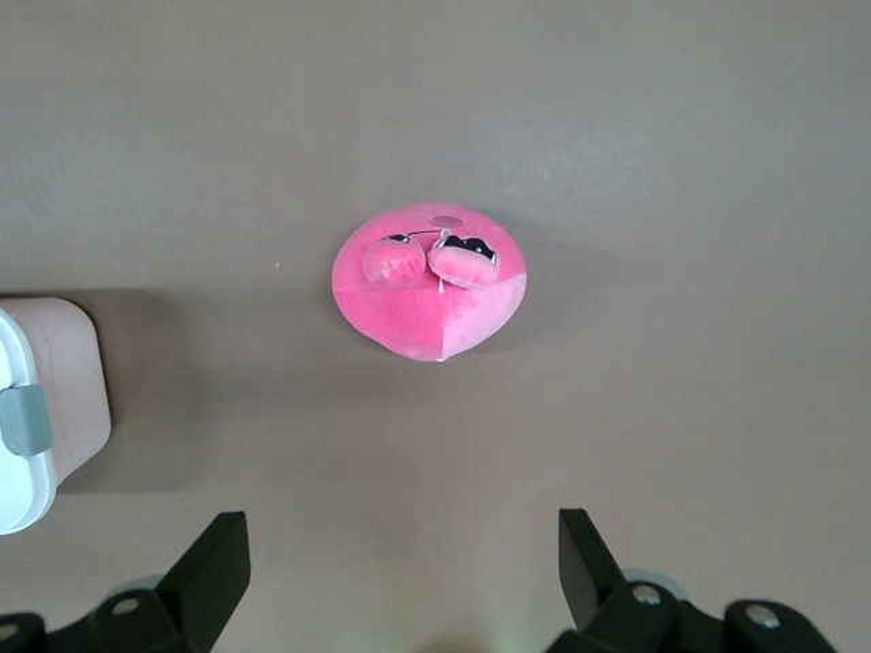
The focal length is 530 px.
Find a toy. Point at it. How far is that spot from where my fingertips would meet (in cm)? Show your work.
Where the fingertips would meet: pixel (404, 520), depth: about 16.4 cm
Toy: pixel (432, 285), depth: about 43.2 cm
Ahead = object depth - fingertip depth = 43.2 - 16.4 = 26.8 cm
Right of the fingertips: about 0.5 cm
Down from the fingertips: about -9.5 cm
Straight-line distance = sqrt(ahead^2 + right^2 + down^2) = sqrt(26.8^2 + 0.5^2 + (-9.5)^2) = 28.4 cm
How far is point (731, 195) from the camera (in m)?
0.558
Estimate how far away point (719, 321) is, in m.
0.587
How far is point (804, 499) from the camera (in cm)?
62.8
